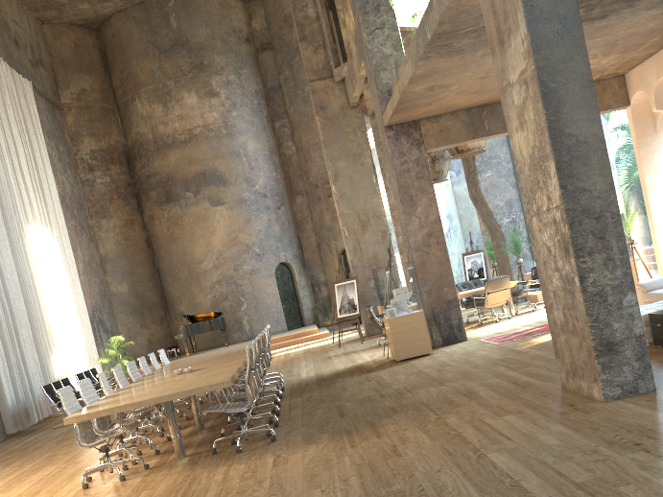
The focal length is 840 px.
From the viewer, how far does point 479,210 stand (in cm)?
2210

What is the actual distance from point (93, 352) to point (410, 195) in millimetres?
12330

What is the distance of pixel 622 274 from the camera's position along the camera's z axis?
6.72m

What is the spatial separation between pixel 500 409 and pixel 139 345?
866 inches

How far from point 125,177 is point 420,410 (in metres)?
22.5

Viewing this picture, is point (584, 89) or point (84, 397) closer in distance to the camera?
point (584, 89)

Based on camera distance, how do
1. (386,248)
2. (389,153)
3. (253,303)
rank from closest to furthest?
(389,153) < (386,248) < (253,303)

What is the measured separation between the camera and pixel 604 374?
667 centimetres

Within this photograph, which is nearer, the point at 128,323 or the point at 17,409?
the point at 17,409

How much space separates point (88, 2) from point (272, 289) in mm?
10375

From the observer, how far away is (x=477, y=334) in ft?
49.6

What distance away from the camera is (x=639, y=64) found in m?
14.1

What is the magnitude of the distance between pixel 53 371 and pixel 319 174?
41.2 feet

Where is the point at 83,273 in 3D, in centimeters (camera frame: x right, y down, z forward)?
(-721, 78, 2503)

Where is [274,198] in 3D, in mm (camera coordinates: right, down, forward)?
(-1883, -1647, 28735)

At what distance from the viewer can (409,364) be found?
1281 cm

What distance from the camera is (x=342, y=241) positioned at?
93.6ft

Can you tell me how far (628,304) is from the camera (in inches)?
264

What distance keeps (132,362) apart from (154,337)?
16508mm

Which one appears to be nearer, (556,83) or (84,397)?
(556,83)

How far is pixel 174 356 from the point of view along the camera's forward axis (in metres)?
29.0

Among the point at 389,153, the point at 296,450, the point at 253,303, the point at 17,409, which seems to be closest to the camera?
the point at 296,450

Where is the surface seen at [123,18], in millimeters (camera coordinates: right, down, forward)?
(-6644, -7280, 28385)
